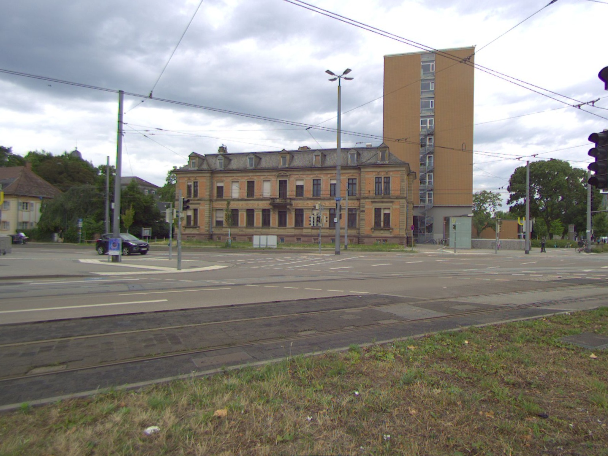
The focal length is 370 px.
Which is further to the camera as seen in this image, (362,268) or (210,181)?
(210,181)

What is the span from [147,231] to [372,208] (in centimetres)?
3856

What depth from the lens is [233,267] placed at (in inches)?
681

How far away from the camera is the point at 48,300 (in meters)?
8.28

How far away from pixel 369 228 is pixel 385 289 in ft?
137

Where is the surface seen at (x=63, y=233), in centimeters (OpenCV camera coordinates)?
(-3675, 80, 5958)

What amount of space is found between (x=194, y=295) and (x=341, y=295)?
3.51 meters

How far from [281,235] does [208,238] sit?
1031 centimetres

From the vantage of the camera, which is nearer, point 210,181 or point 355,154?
point 355,154

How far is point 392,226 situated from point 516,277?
3741cm

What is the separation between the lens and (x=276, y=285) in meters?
11.0

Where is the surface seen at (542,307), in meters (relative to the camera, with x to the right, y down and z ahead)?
(5.15, 1.64, 7.79)

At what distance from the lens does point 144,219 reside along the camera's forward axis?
67.1 m

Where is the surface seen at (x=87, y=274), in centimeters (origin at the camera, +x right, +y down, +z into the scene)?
(-772, 162, 1386)

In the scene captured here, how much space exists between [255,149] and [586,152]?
56.0m

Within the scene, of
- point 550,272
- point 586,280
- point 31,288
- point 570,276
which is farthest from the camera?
point 550,272

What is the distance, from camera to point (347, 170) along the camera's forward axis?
173ft

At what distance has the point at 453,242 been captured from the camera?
5020cm

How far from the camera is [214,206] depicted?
59211 mm

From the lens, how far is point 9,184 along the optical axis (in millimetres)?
65167

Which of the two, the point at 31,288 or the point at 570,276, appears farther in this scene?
the point at 570,276

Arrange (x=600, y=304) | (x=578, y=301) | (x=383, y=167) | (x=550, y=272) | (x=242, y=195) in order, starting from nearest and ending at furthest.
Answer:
(x=600, y=304) < (x=578, y=301) < (x=550, y=272) < (x=383, y=167) < (x=242, y=195)

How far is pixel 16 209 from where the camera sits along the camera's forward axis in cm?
6397
